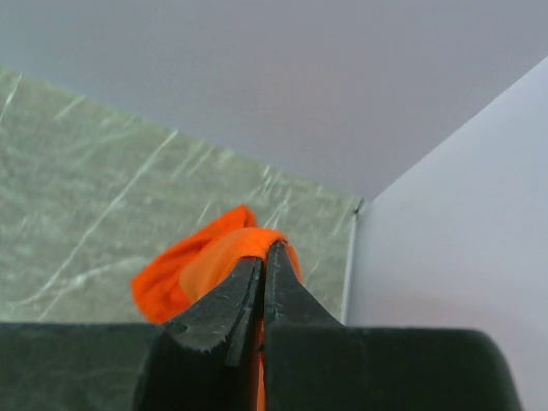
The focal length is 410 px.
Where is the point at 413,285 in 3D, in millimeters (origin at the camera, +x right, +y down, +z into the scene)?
(180, 103, 521)

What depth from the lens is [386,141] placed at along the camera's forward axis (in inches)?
23.67

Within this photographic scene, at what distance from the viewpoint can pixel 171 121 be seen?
25.79 inches

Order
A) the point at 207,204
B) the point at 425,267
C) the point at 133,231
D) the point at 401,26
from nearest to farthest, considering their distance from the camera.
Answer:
the point at 401,26 → the point at 425,267 → the point at 133,231 → the point at 207,204

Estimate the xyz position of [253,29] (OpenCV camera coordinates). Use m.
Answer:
(-0.025, -0.210, 0.484)

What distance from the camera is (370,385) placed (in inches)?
1.22

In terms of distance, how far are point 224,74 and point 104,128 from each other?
21.4 cm

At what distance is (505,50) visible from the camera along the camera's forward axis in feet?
1.434

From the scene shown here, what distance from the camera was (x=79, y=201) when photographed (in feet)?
1.854

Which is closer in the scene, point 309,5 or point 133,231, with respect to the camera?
point 309,5

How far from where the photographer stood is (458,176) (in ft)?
1.676

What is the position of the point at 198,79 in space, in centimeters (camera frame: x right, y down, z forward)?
(-10.6, -17.7, 56.9)

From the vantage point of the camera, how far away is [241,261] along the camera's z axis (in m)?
0.126

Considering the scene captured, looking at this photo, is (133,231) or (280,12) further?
(133,231)

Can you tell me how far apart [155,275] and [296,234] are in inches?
9.07

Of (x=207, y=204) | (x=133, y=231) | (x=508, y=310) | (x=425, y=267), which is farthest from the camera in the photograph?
(x=207, y=204)

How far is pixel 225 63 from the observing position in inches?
21.12

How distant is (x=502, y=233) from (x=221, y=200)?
39.2 cm

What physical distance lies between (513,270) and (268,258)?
341mm

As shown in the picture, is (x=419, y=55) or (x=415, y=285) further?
(x=415, y=285)

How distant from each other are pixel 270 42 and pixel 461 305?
37.3 cm

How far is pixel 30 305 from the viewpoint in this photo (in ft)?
1.618

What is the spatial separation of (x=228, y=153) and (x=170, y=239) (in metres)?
0.179
